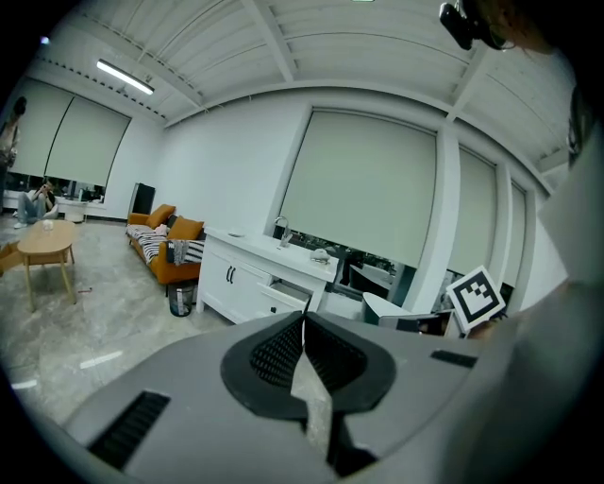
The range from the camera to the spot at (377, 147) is 131 cm.
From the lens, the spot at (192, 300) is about 114 cm away.
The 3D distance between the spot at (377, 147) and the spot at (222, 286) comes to 204 cm.
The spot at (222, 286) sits 100 cm from the camera.
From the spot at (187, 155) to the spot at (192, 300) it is 254 cm.
